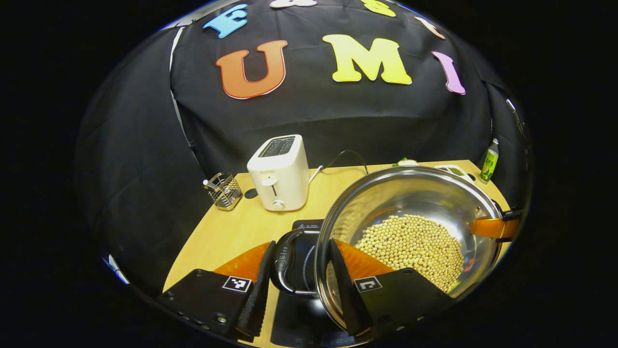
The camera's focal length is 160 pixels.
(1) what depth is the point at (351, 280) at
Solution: 7.2 centimetres.
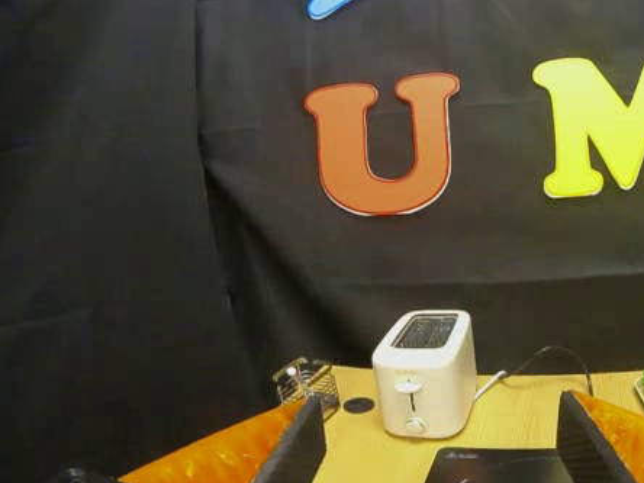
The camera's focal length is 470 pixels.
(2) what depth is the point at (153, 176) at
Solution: 91.5 centimetres.
